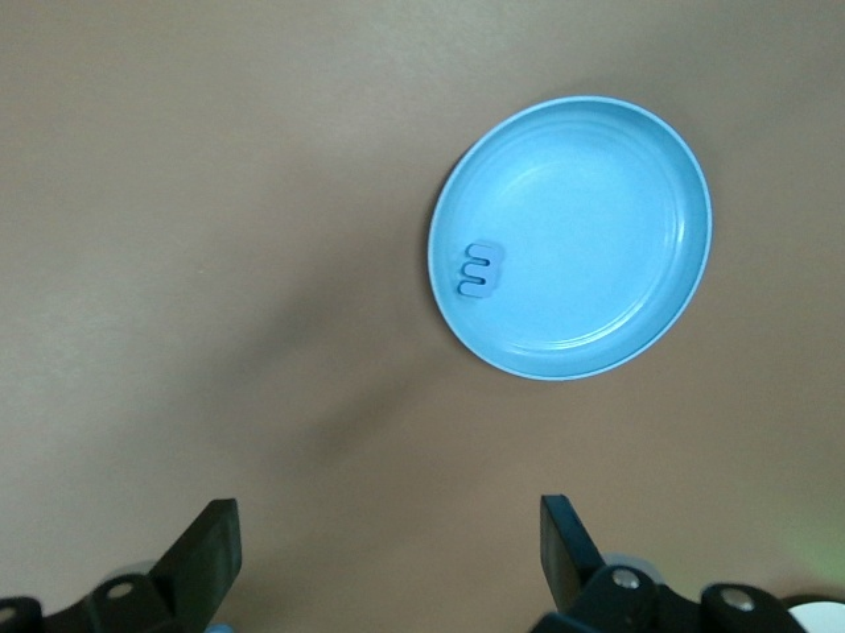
How far from the tips of my gripper is the light blue plate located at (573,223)?
=> around 266 mm
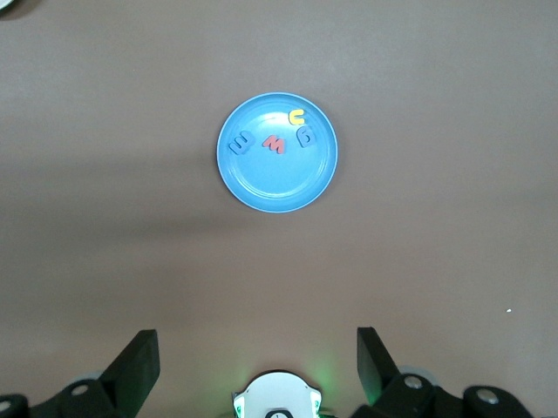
How far from the tips of my gripper is the blue plate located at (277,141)?
=> around 438 mm
